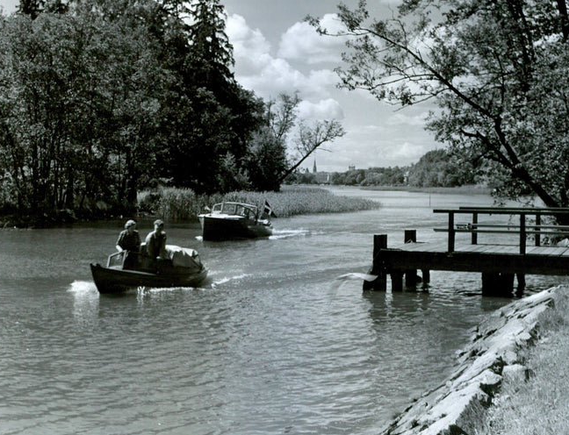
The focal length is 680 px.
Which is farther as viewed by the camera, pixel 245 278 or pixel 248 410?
pixel 245 278

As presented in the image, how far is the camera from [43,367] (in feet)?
38.0

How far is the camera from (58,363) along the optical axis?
11.9 meters

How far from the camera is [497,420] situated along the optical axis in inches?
241

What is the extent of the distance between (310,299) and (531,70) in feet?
35.2

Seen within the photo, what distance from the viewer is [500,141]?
23028mm

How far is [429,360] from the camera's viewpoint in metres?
12.2

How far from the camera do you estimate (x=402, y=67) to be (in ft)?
78.0

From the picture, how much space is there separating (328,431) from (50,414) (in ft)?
12.4

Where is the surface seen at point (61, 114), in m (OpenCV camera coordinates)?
(-14.62, -6.75, 44.50)

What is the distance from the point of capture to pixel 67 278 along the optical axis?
73.3ft

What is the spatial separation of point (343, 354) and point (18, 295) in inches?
416

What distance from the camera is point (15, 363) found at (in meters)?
11.9

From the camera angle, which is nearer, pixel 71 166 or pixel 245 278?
pixel 245 278

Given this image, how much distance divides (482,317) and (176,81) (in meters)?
43.4

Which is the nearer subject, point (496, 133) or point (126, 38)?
point (496, 133)

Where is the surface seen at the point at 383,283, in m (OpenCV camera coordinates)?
(2.85, 1.91, 19.73)

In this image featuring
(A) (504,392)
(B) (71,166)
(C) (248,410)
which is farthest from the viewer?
(B) (71,166)

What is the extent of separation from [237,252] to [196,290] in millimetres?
10263

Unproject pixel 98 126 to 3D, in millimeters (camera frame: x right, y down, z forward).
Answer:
(-12895, -6311, 47255)

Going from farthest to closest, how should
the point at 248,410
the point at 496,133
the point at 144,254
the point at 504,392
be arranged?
1. the point at 496,133
2. the point at 144,254
3. the point at 248,410
4. the point at 504,392

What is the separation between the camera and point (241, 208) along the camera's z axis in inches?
1723

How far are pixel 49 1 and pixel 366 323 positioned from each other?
154 ft
